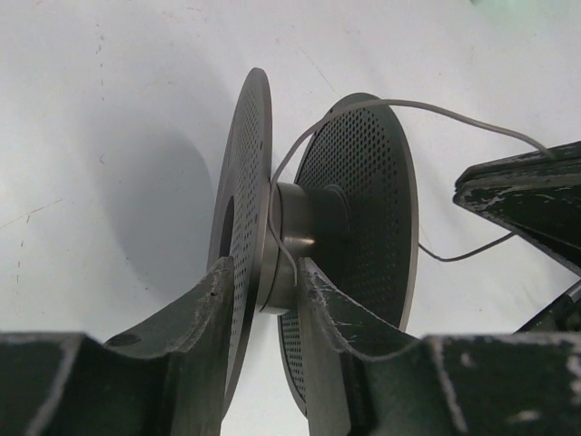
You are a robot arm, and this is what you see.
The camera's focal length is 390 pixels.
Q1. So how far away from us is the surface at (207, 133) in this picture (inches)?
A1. 13.6 inches

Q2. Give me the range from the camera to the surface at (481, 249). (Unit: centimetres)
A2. 40.8 centimetres

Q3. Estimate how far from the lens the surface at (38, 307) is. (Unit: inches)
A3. 11.2 inches

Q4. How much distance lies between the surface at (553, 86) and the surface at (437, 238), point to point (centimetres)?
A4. 25.4 centimetres

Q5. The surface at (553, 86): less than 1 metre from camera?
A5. yep

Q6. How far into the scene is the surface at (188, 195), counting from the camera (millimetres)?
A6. 332 millimetres

